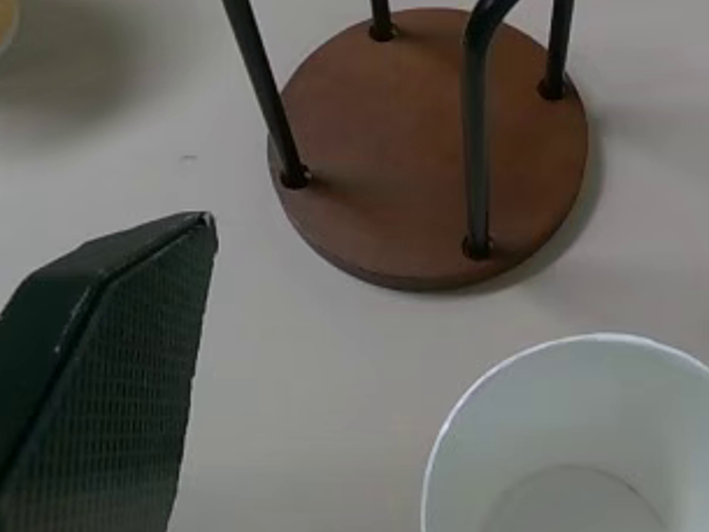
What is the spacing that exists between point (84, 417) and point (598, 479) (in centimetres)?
20.7

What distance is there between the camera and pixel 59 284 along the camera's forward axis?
7.8 centimetres

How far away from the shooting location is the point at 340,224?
28.8 centimetres

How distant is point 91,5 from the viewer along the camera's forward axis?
0.35m

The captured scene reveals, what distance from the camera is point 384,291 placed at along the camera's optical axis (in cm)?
28.5

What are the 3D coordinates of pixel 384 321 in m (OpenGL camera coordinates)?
(0.010, -0.016, -0.281)

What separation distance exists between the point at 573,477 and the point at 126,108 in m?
0.19

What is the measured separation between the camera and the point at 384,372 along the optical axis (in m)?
0.27

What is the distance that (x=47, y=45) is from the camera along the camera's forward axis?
1.116 ft

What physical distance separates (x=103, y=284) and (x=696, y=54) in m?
0.28

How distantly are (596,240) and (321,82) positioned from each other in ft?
0.35

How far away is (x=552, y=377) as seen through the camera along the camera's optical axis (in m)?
0.21

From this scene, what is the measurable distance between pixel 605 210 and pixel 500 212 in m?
0.04

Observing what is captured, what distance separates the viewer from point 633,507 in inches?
9.89

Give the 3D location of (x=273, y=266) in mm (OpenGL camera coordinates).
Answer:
(-25, 1, -292)

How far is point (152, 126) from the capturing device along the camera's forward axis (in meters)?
0.32

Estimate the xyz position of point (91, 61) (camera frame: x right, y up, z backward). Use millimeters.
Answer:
(-94, 74, -335)

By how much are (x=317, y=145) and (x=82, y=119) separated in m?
0.09
